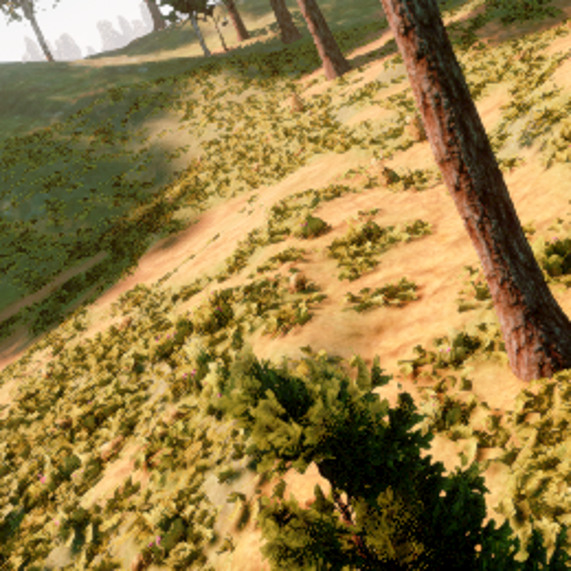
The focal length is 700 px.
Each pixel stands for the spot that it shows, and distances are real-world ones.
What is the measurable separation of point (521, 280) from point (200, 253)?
1141cm

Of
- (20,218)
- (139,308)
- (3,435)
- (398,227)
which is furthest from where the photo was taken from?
(20,218)

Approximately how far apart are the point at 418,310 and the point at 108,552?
522 cm

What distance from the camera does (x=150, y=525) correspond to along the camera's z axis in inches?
379

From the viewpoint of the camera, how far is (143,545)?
9.14 meters

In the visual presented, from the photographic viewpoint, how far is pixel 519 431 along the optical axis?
7137 mm

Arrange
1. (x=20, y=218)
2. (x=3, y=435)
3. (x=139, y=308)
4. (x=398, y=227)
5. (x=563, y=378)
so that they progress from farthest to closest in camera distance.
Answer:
(x=20, y=218) > (x=139, y=308) > (x=3, y=435) > (x=398, y=227) > (x=563, y=378)

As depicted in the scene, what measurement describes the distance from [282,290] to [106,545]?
184 inches

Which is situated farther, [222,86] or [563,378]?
[222,86]

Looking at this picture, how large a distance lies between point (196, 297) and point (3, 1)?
52428 millimetres

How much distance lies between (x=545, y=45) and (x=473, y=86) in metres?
2.38

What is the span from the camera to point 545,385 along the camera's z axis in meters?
7.54

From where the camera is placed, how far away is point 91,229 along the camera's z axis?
2922 cm

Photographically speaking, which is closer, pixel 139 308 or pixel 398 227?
pixel 398 227

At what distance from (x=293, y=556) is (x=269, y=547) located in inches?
5.1

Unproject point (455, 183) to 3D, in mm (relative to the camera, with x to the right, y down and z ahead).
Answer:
(1823, -1103, 7223)

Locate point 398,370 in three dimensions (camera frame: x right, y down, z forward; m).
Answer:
(1.56, 1.09, 9.53)

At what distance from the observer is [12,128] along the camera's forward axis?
38.3 metres

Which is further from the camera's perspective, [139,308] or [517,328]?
[139,308]

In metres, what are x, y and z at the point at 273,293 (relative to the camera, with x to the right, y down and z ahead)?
(-0.15, 0.06, 12.50)

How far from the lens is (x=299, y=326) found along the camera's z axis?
1099 centimetres

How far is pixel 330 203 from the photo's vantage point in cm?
1627

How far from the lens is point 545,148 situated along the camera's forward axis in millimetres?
13090
